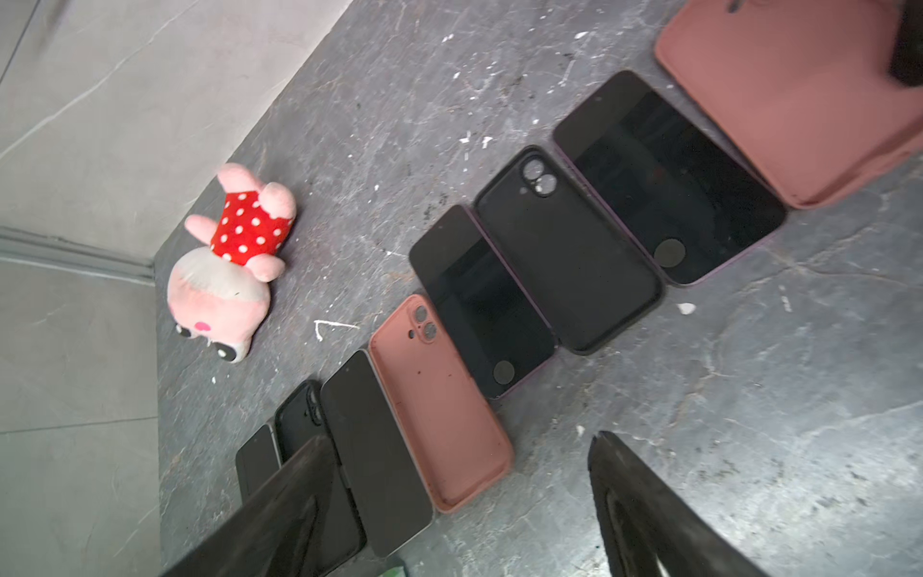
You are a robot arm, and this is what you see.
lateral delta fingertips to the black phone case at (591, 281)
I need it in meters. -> right 0.093 m
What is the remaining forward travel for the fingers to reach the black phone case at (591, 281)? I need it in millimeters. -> 140 mm
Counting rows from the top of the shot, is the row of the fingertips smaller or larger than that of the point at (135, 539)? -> smaller
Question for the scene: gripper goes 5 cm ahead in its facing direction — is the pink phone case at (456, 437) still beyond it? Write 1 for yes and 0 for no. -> 1
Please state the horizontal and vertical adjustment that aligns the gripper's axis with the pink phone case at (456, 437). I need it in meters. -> left 0.003 m, down 0.130 m
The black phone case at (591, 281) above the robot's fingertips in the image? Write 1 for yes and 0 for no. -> 1
